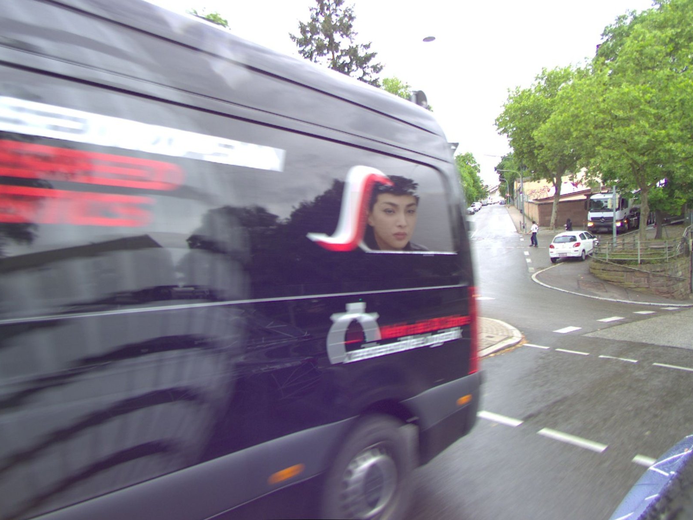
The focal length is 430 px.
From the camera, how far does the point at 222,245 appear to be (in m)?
1.69

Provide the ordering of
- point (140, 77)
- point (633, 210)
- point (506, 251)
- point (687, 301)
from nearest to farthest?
point (140, 77), point (687, 301), point (506, 251), point (633, 210)

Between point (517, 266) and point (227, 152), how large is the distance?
2344 cm

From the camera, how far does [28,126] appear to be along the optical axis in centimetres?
131

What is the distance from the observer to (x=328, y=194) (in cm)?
208

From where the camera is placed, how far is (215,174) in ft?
5.64

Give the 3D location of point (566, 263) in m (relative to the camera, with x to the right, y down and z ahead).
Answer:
(11.26, 0.14, 22.98)

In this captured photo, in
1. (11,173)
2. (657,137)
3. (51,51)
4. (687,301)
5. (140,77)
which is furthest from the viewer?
(687,301)

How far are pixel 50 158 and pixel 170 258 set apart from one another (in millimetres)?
491

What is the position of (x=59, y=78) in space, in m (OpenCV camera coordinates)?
(-0.97, -0.59, 1.38)

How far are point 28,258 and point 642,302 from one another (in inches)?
761

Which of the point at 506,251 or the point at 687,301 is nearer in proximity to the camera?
the point at 687,301

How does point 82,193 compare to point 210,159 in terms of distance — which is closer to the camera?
point 82,193

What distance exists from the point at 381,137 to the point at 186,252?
4.30 feet

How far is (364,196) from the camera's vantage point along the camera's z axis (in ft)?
7.74

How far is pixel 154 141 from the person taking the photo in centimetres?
159

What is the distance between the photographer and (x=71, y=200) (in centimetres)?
137

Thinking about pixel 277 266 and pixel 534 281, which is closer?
pixel 277 266

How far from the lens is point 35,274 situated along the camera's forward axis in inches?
47.6

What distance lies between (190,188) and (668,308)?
17.4 metres

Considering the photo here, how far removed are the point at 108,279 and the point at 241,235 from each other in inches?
19.3

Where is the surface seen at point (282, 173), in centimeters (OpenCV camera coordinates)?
(-30, -38, 194)

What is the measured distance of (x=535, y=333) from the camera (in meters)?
9.13
